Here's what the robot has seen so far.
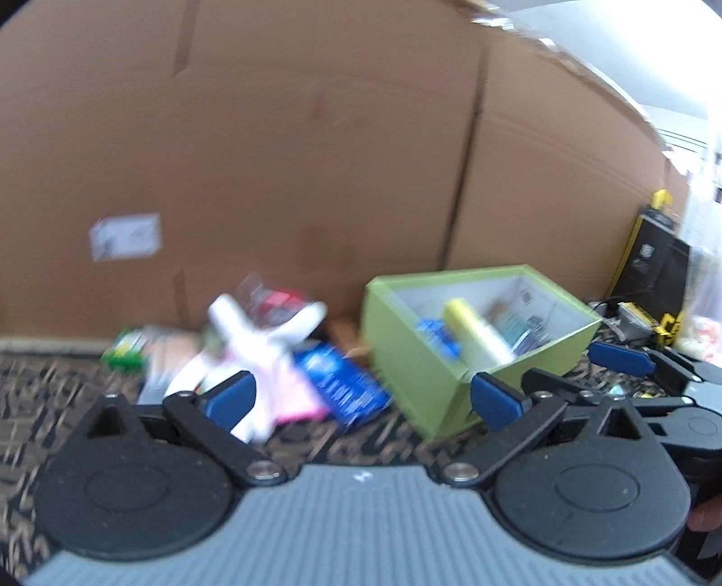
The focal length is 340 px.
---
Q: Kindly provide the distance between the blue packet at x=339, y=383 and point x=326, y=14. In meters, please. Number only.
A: 0.375
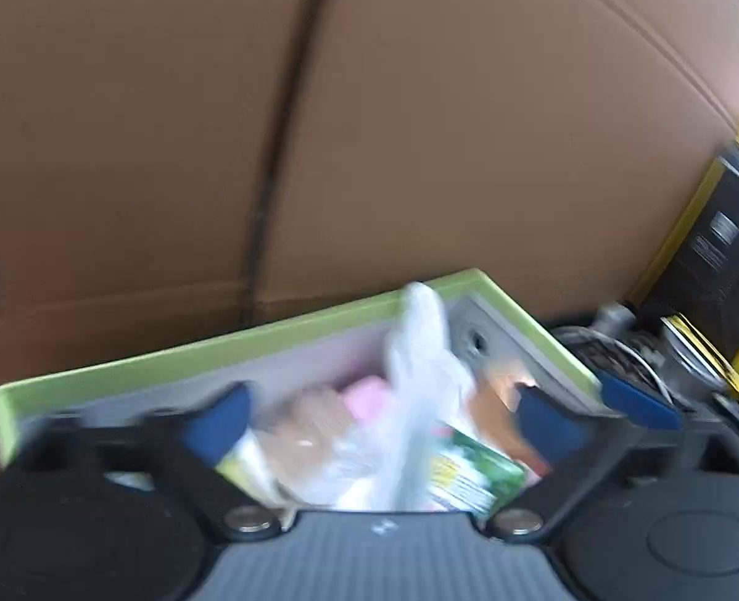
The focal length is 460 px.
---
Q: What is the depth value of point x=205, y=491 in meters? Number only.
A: 0.069
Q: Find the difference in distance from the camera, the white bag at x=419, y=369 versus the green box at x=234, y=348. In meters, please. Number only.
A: 0.044
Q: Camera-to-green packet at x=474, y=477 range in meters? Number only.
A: 0.186
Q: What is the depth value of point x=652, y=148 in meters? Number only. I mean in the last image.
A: 0.329
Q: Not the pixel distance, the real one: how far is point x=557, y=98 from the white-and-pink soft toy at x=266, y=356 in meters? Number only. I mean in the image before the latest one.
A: 0.511
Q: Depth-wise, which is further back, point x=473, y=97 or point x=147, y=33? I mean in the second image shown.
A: point x=473, y=97
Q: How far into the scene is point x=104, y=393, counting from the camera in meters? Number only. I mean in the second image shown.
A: 0.156
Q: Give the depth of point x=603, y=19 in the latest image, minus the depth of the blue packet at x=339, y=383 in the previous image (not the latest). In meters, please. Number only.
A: -0.108
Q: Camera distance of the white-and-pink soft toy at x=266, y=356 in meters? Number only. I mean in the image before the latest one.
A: 0.300
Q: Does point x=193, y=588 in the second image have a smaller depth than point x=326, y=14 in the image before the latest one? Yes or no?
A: Yes
